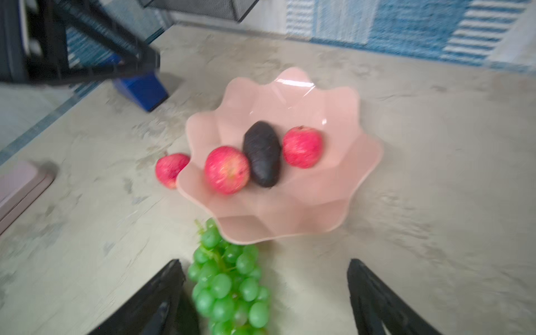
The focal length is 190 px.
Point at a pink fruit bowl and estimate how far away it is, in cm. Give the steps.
Position in the image: (304, 206)
Opposite edges: (183, 168), (375, 139)
Size in pixels = sqrt((375 - 183)^2 + (168 - 139)^2) = 194 px
True size: about 23.7 cm
Distance = focal length * true size / size in pixels = 190 * 23.7 / 194 = 23.2 cm
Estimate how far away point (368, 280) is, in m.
0.08
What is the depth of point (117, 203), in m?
0.31
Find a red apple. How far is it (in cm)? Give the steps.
Position in the image: (226, 164)
Opposite edges: (210, 153), (243, 186)
Size in pixels = sqrt((243 - 210)^2 + (186 - 153)^2) = 47 px
True size: about 5.5 cm
Distance = focal length * true size / size in pixels = 190 * 5.5 / 47 = 22.2 cm
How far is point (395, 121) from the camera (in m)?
0.30
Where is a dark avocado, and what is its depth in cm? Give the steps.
Position in the image: (261, 149)
Opposite edges: (254, 124), (273, 185)
Size in pixels = sqrt((273 - 254)^2 + (185 - 124)^2) = 64 px
True size: about 8.3 cm
Distance = focal length * true size / size in pixels = 190 * 8.3 / 64 = 24.6 cm
